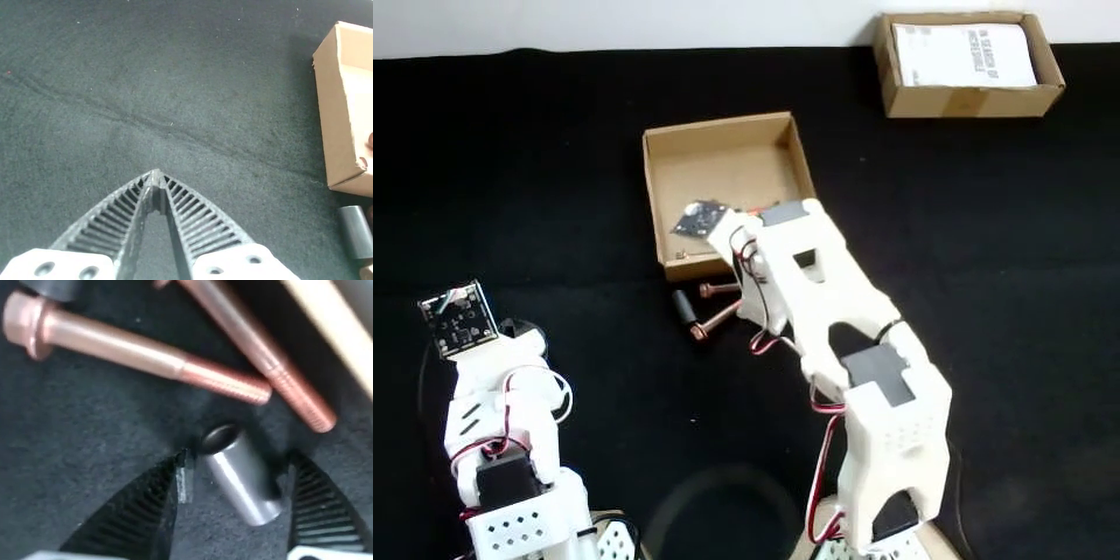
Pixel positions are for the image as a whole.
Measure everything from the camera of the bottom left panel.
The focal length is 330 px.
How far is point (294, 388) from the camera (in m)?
0.108
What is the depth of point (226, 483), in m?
0.124
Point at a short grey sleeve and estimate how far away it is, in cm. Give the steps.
Location: (242, 476)
Edges: (212, 429), (276, 516)
Size in pixels = sqrt((276 - 212)**2 + (516 - 429)**2) = 108 px
Actual size ~ 4.3 cm
Depth = focal length * actual size / size in pixels = 330 * 4.3 / 108 = 13.1 cm
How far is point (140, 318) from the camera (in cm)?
10.8
